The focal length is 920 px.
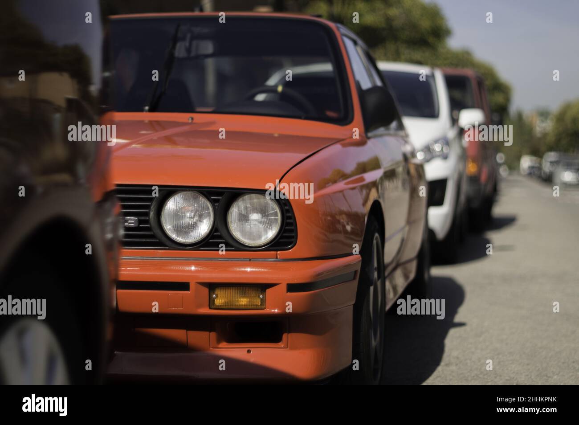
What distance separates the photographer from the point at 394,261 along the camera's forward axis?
492cm

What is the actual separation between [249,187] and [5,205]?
1.67 metres

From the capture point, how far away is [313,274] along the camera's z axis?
10.9 feet

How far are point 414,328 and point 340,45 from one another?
2.13m

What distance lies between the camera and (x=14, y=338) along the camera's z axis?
185cm

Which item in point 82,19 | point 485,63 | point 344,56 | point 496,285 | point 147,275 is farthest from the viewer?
point 485,63

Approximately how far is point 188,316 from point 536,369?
2405mm

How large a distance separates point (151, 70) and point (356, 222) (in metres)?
1.81

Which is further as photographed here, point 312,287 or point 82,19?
point 312,287

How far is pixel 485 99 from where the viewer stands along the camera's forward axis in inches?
629

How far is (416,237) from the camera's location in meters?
5.84

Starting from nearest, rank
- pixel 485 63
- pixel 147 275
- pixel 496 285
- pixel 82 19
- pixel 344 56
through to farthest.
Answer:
pixel 82 19 < pixel 147 275 < pixel 344 56 < pixel 496 285 < pixel 485 63

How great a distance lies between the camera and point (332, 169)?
366cm

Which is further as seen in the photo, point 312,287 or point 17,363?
point 312,287

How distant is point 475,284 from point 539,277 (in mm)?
919

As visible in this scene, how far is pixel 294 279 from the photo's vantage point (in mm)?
3293

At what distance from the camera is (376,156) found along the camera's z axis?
449cm

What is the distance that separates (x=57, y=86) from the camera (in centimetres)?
210

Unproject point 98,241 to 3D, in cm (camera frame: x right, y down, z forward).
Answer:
(-47, 7, 227)

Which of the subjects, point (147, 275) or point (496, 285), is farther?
point (496, 285)

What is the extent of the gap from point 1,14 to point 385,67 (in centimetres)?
852

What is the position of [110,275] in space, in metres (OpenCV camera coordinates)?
(-0.46, 0.16, 2.38)

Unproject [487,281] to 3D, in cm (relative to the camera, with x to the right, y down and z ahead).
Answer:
(182, 63, 842)
